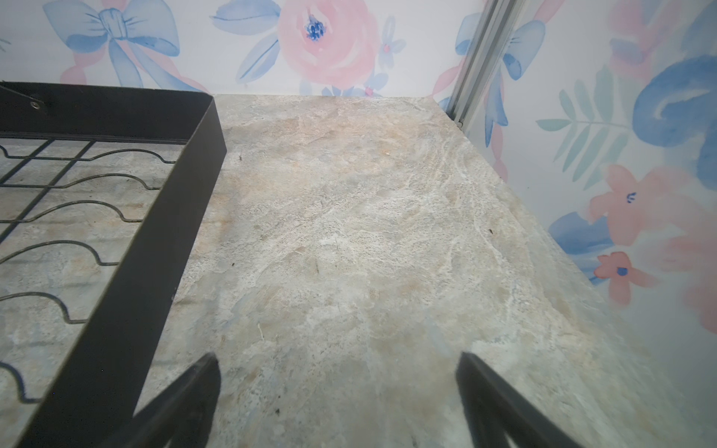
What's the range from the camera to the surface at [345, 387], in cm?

15.3 centimetres, roughly.

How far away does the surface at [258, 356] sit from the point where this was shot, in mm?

Close to 159 millimetres.

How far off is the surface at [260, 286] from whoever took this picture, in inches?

About 7.5 inches from the camera.

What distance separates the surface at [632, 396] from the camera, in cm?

Depth: 16.3 centimetres.

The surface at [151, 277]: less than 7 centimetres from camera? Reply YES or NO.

NO.

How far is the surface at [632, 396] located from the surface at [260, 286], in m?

approx 0.259 metres

